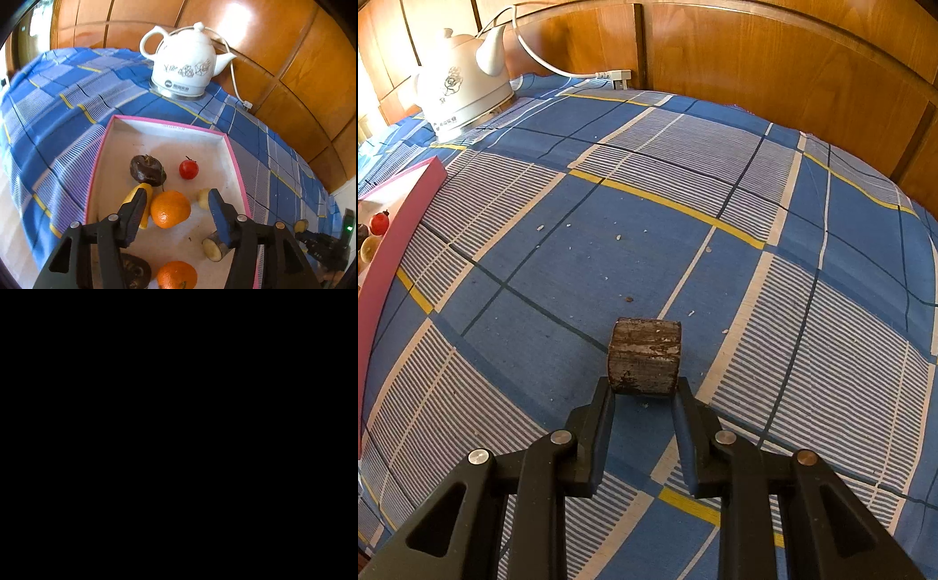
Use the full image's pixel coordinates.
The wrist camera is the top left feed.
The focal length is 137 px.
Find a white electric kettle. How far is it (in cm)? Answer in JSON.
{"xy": [186, 66], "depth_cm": 23.8}
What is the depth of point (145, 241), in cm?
12.4
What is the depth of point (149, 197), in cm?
13.0
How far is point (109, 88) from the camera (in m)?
0.25
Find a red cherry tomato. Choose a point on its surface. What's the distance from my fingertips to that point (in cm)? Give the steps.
Where the fingertips would meet: pixel (176, 190), depth ≈ 13.1 cm
Red cherry tomato: pixel (188, 170), depth ≈ 17.2 cm
Forward = object depth - fingertip depth = 17.2 - 13.1 = 4.1 cm
Right of the fingertips ≈ 1.5 cm
Down from the fingertips ≈ -1.6 cm
Straight-line distance = √(forward² + right² + down²) = √(4.1² + 1.5² + (-1.6)²) = 4.6 cm
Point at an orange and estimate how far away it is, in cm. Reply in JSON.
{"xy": [169, 209], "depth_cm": 11.8}
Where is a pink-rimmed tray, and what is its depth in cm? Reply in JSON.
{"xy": [169, 124], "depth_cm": 20.0}
